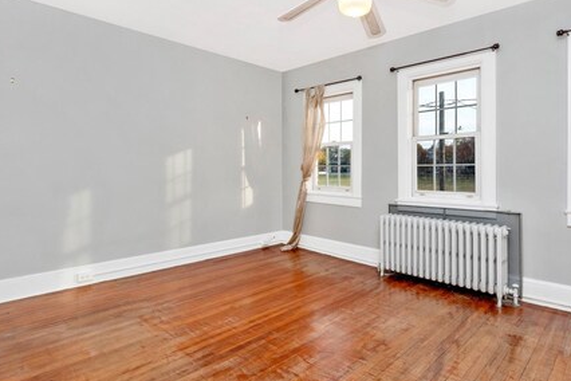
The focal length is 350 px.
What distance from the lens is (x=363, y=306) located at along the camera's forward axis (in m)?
3.16

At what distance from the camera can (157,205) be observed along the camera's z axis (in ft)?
14.7

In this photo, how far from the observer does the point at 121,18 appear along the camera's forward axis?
12.7 ft

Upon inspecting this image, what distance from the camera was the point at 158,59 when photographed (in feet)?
14.4

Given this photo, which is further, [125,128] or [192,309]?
[125,128]

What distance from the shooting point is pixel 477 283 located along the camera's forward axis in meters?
3.16

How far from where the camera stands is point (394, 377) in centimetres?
209

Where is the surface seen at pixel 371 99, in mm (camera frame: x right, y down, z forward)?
(1117, -1157, 4333)

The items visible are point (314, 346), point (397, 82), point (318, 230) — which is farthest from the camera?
point (318, 230)

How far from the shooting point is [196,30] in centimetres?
408

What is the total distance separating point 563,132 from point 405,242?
1825 millimetres

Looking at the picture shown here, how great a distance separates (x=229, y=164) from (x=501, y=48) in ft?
11.8

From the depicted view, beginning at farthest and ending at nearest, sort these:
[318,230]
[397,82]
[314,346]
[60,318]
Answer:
[318,230] → [397,82] → [60,318] → [314,346]

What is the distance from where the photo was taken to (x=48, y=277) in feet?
12.5

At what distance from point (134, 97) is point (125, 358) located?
112 inches

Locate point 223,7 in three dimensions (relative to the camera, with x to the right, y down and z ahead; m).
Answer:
(-0.58, -1.79, 3.46)

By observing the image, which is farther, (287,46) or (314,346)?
(287,46)

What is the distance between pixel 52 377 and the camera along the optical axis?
2356 mm

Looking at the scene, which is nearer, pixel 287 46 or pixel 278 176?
pixel 287 46

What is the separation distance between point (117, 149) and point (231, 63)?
1917 millimetres

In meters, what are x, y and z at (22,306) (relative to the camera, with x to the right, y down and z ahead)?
(-2.26, 1.00, 3.51)

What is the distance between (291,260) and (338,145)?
5.65 feet

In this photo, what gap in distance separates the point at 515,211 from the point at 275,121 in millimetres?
3632
